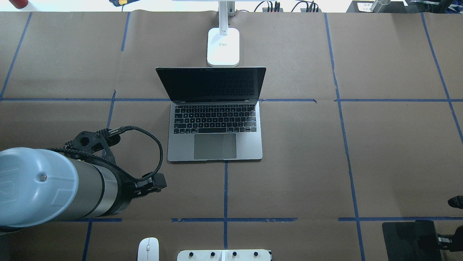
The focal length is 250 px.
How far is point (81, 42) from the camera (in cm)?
98.1
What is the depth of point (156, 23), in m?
1.02
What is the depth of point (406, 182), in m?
0.80
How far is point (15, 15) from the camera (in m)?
1.02
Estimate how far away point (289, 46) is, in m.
0.98
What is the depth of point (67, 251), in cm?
71.8
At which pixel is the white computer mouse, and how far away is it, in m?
(148, 247), 0.707 m
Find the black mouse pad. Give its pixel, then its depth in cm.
(418, 240), 73.7 cm
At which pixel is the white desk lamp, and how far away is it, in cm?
(223, 42), 96.1 cm
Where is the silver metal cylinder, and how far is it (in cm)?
(377, 5), 107.7 cm
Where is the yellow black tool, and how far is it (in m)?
(118, 3), 1.191 m
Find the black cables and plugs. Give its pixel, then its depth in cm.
(311, 7), 113.3 cm
